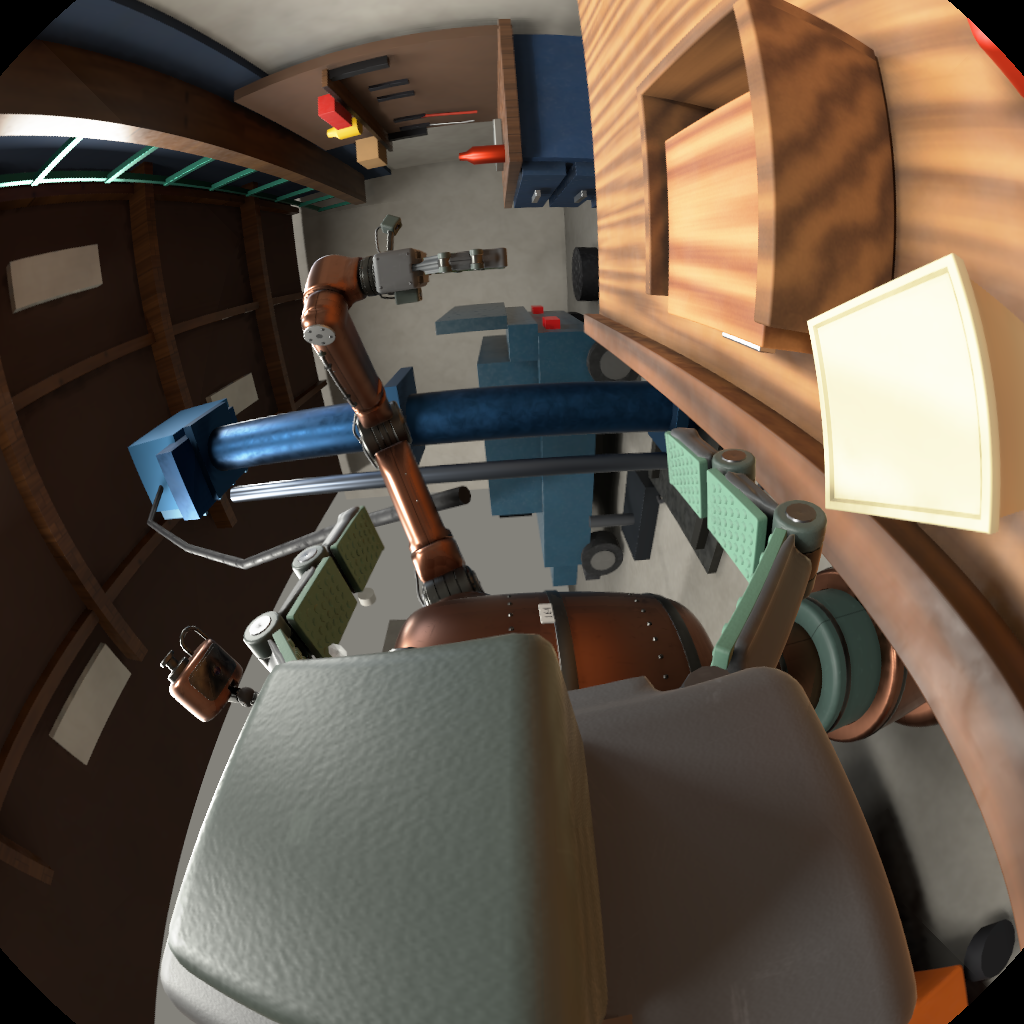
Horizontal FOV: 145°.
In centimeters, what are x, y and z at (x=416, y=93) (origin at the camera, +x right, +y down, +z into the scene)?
(-76.2, -333.9, 192.5)

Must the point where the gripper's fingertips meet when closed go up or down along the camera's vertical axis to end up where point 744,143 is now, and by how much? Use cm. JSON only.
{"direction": "up", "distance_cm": 21.6}

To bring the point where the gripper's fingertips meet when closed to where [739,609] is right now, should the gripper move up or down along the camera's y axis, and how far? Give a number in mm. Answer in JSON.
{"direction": "down", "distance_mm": 28}

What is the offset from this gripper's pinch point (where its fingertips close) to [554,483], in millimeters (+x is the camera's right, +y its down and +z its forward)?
(385, -252, 3495)

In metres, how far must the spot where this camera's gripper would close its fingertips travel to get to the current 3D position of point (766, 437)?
0.240

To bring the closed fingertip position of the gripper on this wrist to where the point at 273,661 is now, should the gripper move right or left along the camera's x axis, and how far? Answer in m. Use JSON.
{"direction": "left", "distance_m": 0.075}

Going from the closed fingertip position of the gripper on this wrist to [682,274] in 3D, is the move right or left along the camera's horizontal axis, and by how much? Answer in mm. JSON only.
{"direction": "right", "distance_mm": 142}

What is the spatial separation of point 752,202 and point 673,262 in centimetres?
13.3

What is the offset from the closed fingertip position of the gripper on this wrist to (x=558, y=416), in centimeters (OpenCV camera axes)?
(22.6, -46.0, 176.5)

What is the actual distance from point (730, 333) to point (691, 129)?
0.175m

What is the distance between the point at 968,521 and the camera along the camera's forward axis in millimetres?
62

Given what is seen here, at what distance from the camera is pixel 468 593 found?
0.709m

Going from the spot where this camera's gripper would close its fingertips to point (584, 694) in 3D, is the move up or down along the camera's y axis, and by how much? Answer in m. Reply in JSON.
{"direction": "down", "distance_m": 0.034}

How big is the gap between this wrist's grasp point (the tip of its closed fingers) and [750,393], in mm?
324

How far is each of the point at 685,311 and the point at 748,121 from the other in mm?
173

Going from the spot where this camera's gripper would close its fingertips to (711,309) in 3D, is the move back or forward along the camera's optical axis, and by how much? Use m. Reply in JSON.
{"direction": "forward", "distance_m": 0.075}

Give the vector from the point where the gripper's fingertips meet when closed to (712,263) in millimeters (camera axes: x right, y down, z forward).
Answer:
(143, -172, 57)

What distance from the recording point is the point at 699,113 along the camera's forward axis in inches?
8.50

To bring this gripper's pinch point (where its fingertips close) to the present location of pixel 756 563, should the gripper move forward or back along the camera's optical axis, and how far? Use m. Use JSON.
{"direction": "back", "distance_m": 0.070}

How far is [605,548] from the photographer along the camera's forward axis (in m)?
3.999
